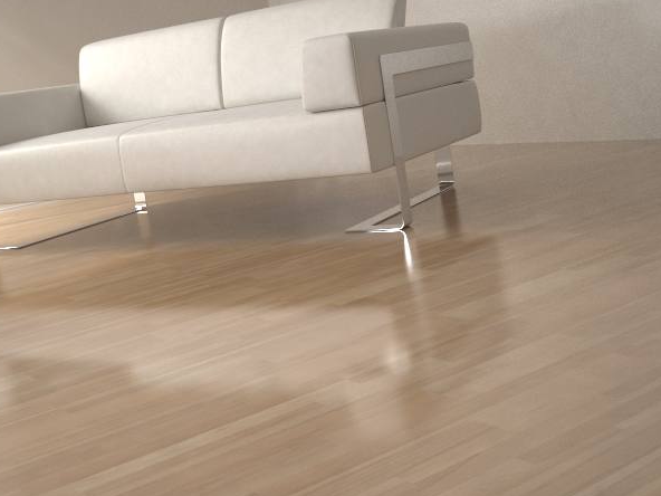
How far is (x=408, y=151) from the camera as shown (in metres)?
2.88

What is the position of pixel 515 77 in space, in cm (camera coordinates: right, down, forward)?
(86, -79, 452)

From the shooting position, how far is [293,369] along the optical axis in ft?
5.54

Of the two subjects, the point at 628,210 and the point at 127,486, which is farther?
the point at 628,210

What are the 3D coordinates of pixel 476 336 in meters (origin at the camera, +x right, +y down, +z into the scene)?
(0.25, 0.15, 1.72)

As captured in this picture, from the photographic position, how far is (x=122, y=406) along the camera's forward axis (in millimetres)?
1625

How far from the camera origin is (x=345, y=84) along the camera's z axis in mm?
2646

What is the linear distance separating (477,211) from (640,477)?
1.86 meters

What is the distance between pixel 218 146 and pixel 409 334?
1.28 meters

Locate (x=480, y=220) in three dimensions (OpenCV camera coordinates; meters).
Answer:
(0.42, -0.08, 2.79)

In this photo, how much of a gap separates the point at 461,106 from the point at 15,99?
66.0 inches

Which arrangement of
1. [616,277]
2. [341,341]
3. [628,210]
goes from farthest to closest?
1. [628,210]
2. [616,277]
3. [341,341]

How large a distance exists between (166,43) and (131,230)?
738 mm

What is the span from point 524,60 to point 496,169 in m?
0.88

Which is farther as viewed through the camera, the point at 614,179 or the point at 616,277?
the point at 614,179

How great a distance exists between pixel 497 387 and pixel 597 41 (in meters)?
2.99

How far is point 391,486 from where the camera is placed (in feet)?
3.90

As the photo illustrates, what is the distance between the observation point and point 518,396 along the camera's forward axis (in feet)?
4.65

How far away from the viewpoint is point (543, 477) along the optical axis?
116cm

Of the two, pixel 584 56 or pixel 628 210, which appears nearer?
pixel 628 210

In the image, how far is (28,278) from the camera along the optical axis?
9.65 feet

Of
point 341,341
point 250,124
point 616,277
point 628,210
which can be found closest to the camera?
point 341,341

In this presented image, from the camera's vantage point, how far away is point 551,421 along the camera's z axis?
51.6 inches
